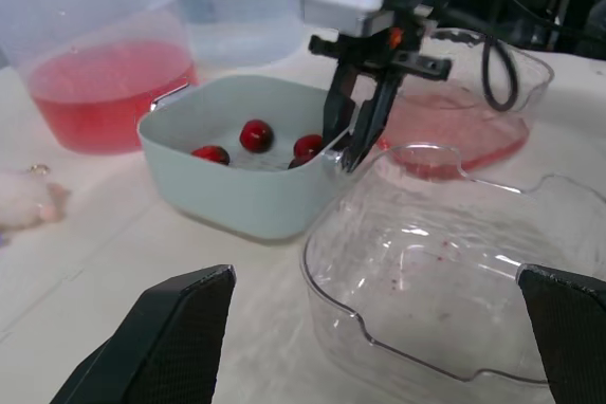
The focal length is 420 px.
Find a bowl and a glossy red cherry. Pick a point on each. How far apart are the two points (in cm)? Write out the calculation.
Bowl: pixel (412, 260), depth ≈ 30.2 cm
Glossy red cherry: pixel (257, 133), depth ≈ 38.5 cm
Gap in the image plane ≈ 17.3 cm
Depth gap = 38.5 − 30.2 = 8.3 cm
Straight-line distance = √(gap in the image plane² + depth gap²) = √(17.3² + 8.3²) = 19.2 cm
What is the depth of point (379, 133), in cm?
29.5
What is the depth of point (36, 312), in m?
0.278
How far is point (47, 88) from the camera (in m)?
0.379
